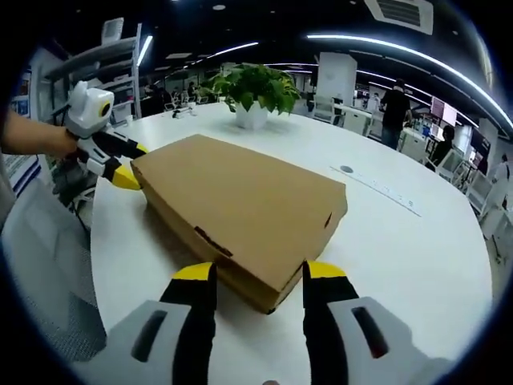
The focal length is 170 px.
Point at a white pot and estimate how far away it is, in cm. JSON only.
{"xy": [252, 118], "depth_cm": 66.1}
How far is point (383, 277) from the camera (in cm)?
16.3
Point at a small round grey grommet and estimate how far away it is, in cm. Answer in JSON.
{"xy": [345, 170], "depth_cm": 41.9}
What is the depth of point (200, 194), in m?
0.156
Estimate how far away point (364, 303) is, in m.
0.049
